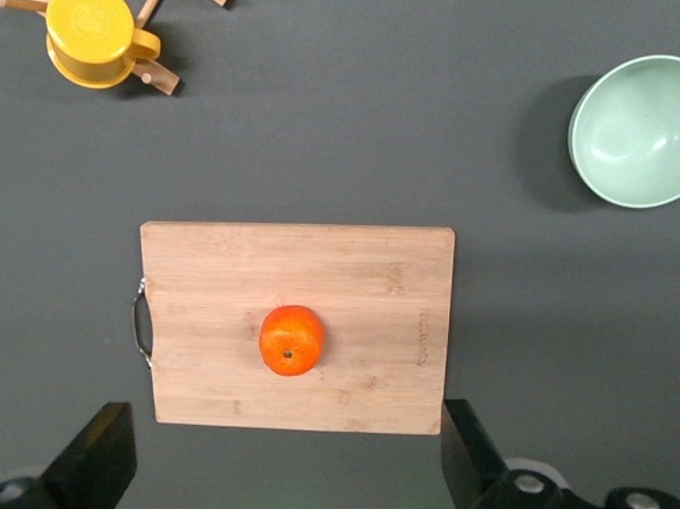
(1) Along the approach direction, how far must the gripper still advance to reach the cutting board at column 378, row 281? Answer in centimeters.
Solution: Estimated 39.2 centimeters.
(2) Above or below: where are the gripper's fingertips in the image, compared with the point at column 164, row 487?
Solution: The gripper's fingertips appear above the point at column 164, row 487 in the image.
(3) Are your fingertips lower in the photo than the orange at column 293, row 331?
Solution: Yes.
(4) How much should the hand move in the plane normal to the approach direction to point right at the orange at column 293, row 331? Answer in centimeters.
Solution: Shift 1.9 centimeters left and 6.3 centimeters down.
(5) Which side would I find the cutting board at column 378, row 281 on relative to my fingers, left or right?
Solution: From what I can see, right.
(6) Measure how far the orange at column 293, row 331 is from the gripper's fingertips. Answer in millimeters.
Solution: That's about 358 millimeters.
